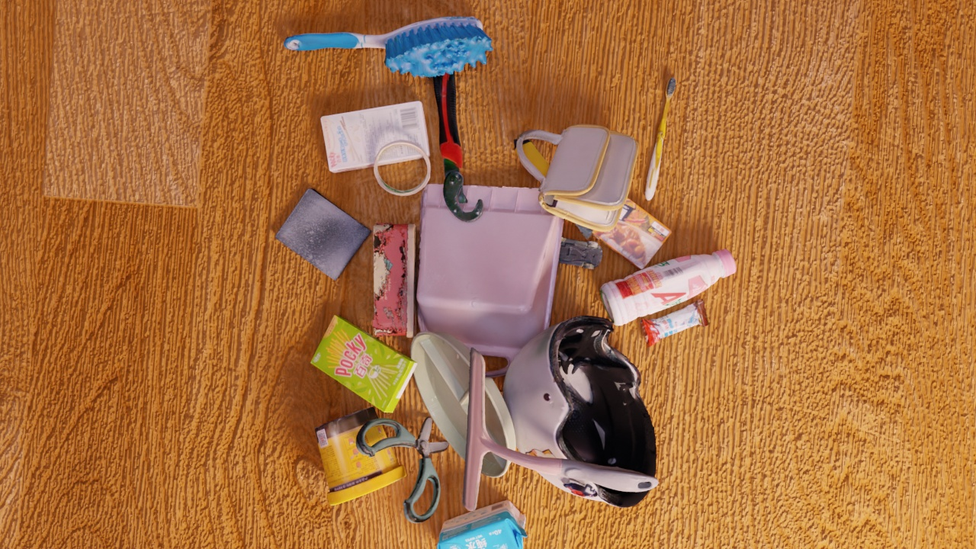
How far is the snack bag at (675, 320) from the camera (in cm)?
106.2
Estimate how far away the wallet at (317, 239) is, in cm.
108.6
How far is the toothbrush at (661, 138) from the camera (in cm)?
106.5
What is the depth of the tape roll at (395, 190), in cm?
106.3
